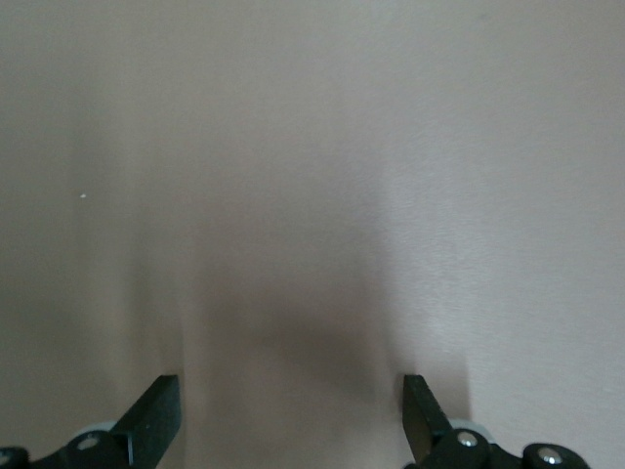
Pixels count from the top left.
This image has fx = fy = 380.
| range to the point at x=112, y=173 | 6.3 in |
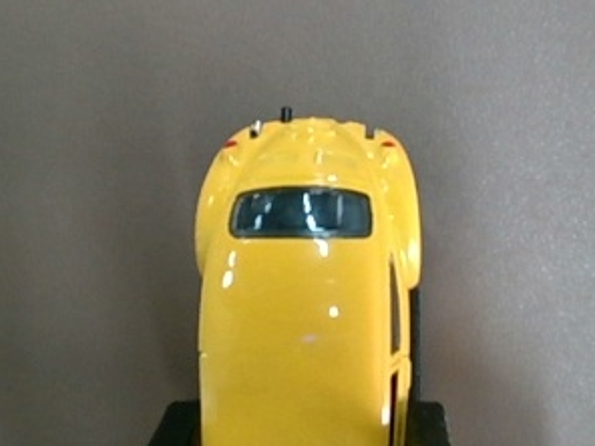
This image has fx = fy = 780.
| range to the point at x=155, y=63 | 7.0 in |
